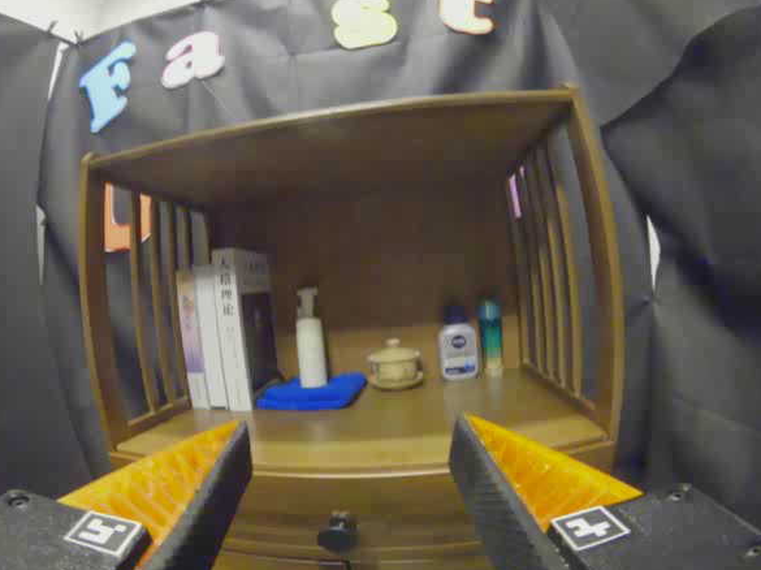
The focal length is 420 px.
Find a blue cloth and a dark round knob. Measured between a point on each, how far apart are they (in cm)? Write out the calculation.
Blue cloth: at (284, 398), depth ≈ 57.1 cm
Dark round knob: at (336, 538), depth ≈ 29.3 cm
Difference across the image ≈ 10.0 cm
Depth difference = 57.1 − 29.3 = 27.8 cm
Total distance = √(difference across the image² + depth difference²) = √(10.0² + 27.8²) = 29.5 cm
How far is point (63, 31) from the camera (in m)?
1.239
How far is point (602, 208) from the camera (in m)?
0.333
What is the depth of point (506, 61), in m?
1.125
